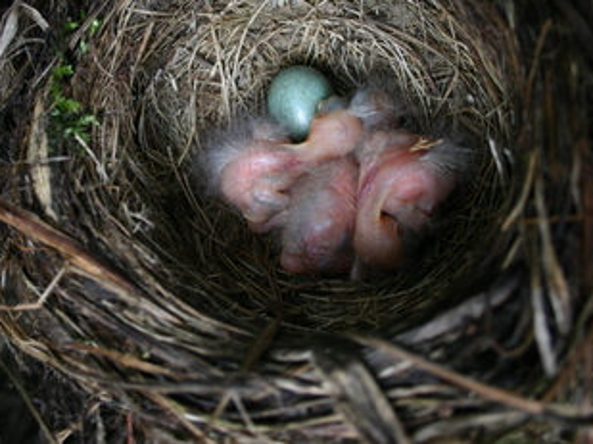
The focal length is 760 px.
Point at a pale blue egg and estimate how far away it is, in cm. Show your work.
Pixel: (298, 98)
Endpoints: (290, 139), (306, 66)
Size in the image = √((306 - 290)² + (139 - 66)²) = 75 px
Real size ≈ 2.7 cm
Distance from the camera = focal length · real size / size in the image = 760 · 2.7 / 75 = 27.4 cm
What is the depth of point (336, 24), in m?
0.278
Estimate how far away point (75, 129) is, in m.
0.225
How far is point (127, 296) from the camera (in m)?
0.197
